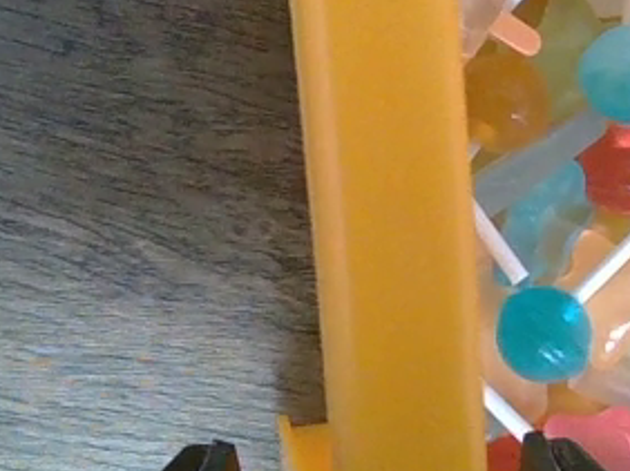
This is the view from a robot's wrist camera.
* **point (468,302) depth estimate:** 2.5 inches
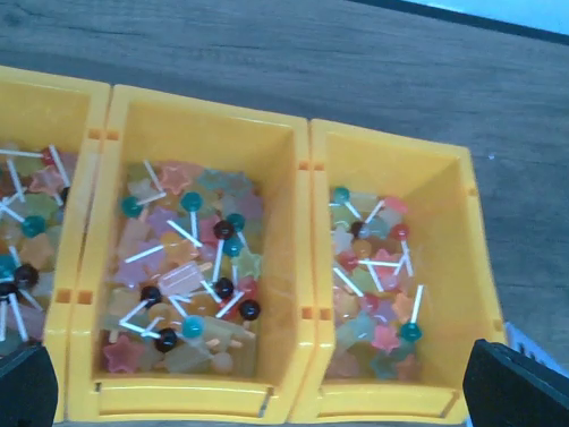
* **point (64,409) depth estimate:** 8.6 inches
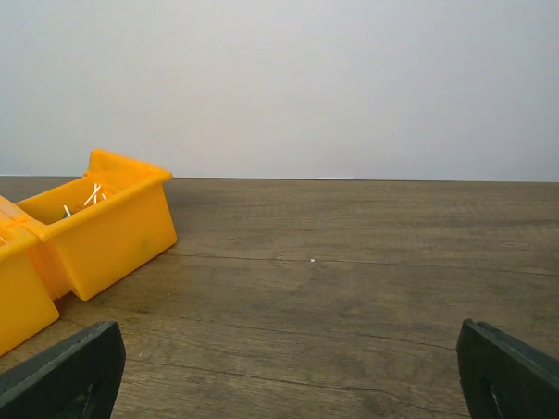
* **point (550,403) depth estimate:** 2.4 inches
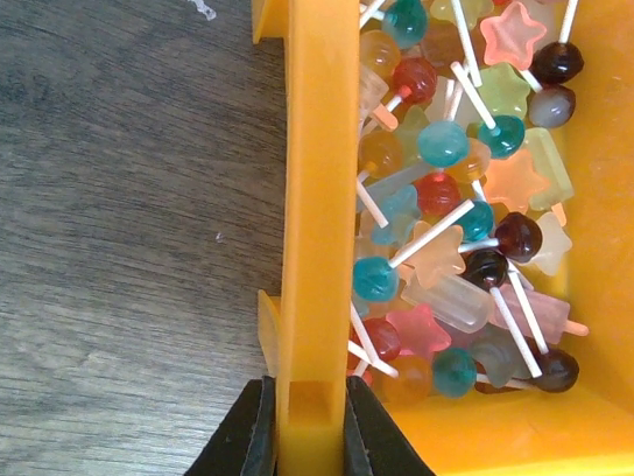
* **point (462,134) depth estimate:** 5.6 inches
